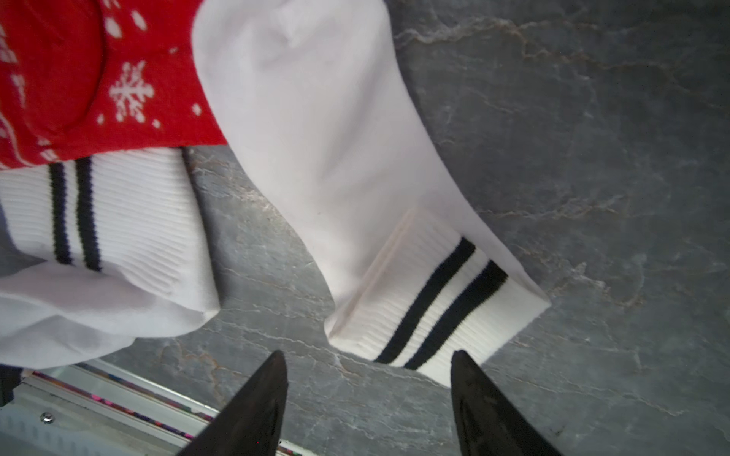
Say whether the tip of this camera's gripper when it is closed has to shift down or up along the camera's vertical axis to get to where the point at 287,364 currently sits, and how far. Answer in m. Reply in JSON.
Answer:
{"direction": "down", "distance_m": 0.033}

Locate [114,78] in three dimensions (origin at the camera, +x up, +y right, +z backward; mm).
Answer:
(55, -105, -106)

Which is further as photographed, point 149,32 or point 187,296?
point 187,296

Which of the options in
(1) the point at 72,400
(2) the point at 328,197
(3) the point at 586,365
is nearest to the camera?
(2) the point at 328,197

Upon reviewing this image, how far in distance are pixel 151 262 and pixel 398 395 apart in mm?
156

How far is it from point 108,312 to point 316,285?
0.100 metres

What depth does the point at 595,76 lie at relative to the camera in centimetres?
9.8

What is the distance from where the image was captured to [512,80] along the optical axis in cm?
10.1

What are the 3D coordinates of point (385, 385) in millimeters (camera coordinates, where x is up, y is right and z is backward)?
(-93, 12, -157)

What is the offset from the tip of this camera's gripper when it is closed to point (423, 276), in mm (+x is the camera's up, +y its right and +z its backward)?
(27, 26, -24)

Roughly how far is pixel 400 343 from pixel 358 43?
120 millimetres

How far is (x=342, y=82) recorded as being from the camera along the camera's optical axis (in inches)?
3.64

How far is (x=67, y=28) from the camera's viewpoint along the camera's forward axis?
99 mm

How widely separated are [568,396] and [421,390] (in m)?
0.083

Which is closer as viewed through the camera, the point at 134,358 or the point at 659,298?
the point at 659,298

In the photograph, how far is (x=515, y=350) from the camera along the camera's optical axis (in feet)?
0.460

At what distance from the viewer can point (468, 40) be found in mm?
98

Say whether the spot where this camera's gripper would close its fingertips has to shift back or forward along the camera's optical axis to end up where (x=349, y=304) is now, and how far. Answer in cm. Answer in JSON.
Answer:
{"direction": "forward", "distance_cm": 3.0}

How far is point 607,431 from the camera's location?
0.152 meters

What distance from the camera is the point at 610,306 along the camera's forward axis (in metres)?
0.127

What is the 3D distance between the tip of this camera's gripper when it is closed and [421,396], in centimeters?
8.6

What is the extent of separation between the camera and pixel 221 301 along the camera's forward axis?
150 mm

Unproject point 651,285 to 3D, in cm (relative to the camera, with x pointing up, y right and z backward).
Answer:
(-2.9, 13.6, -12.2)

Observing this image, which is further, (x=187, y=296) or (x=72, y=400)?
(x=72, y=400)

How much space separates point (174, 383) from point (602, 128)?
0.914ft

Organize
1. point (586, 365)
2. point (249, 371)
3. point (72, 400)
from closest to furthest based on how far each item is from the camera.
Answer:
1. point (586, 365)
2. point (249, 371)
3. point (72, 400)

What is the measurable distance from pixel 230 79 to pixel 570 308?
181 millimetres
